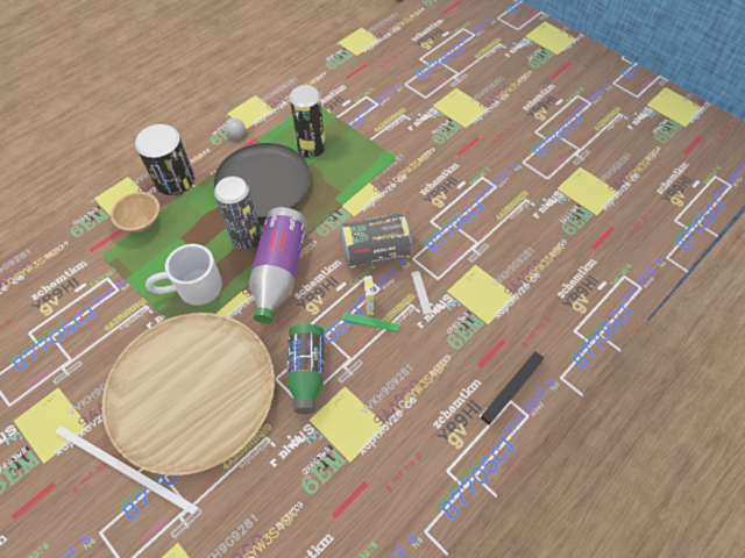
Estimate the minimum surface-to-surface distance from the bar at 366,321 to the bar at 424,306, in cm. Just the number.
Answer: 4.3
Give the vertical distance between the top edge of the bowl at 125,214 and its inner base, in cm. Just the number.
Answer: 3.5
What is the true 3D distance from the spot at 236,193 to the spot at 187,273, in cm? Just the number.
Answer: 17.5
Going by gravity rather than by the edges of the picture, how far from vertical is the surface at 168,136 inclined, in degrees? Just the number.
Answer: 89
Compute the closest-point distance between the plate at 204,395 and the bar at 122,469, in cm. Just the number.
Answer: 1.4
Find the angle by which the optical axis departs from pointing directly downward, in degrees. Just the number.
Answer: 31
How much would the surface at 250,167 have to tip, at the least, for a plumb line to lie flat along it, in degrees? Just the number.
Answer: 90
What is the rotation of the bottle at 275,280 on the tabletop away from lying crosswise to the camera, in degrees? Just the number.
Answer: 83
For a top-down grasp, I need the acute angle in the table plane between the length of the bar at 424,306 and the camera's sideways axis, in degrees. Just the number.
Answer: 77
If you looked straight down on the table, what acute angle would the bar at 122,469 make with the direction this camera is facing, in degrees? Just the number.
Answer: 62
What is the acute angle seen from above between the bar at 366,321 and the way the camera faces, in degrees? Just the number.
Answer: 76
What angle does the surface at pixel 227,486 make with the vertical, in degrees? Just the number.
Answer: 90
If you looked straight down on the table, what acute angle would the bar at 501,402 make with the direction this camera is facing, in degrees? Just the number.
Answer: 43
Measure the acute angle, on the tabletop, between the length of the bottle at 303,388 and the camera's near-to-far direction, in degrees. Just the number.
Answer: 2
